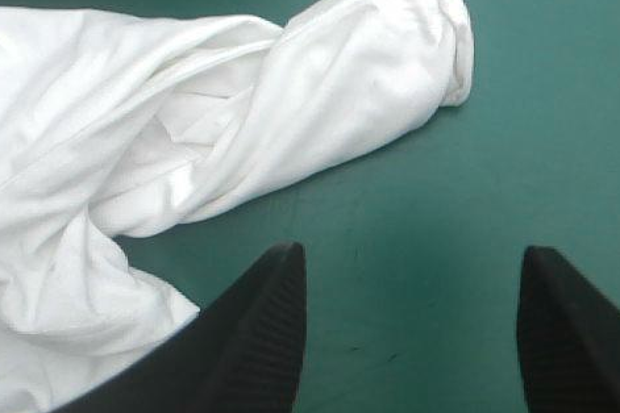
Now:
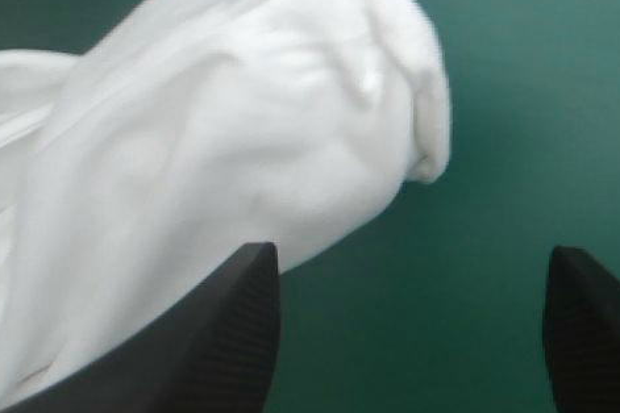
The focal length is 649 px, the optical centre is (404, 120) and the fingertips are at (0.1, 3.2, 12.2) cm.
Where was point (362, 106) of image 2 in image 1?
[431, 42]
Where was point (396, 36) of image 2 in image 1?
[449, 8]
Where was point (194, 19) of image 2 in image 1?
out of view
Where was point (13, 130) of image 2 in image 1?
[251, 46]
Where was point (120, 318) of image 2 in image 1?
[289, 151]
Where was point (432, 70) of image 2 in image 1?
[466, 25]
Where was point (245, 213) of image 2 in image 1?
[367, 92]
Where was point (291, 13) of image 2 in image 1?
out of view
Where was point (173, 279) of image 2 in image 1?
[323, 127]
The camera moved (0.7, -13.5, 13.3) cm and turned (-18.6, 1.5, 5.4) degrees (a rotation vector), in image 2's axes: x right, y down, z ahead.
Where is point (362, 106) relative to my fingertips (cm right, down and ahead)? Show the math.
In image 1: (431, 42)
Lens distortion: small
With the camera's turn undone = (431, 42) rotated by (18.6, -1.5, -5.4) degrees = (397, -190)
Parallax in y = -190 − 106 = -296 px
Pixels from centre = -190 − 120 = -310 px
Depth = (focal length × move down − pixels from centre × move ahead) / parallax = (649 × (-13.5) − (-310) × 13.3) / (-296) = (-8761.5 − (-4123)) / (-296) = -4638.5 / (-296) = 15.7 cm
Right of the camera = (x − centre x) × depth / focal length = (362 − 404) × 15.7 / 649 = -1.0 cm
Down from the camera = (y − centre y) × depth / focal length = (106 − 120) × 15.7 / 649 = -0.3 cm
Offset = (right, down, depth) − fingertips = (-1.0, -0.3, 15.7) − (0.1, 3.2, 12.2) = (-1.1, -3.5, 3.5) cm
Between the fingers? no
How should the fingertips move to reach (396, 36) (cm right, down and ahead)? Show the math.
In image 1: (449, 8)
Lens distortion: small
With the camera's turn undone = (449, 8) rotated by (18.6, -1.5, -5.4) degrees = (413, -234)
Parallax in y = -234 − 36 = -270 px
Pixels from centre = -234 − 120 = -354 px
Depth = (focal length × move down − pixels from centre × move ahead) / parallax = (649 × (-13.5) − (-354) × 13.3) / (-270) = (-8761.5 − (-4708.2)) / (-270) = -4053.3 / (-270) = 15.0 cm
Right of the camera = (x − centre x) × depth / focal length = (396 − 404) × 15.0 / 649 = -0.2 cm
Down from the camera = (y − centre y) × depth / focal length = (36 − 120) × 15.0 / 649 = -1.9 cm
Offset = (right, down, depth) − fingertips = (-0.2, -1.9, 15.0) − (0.1, 3.2, 12.2) = (-0.3, -5.1, 2.8) cm
Between the fingers? no
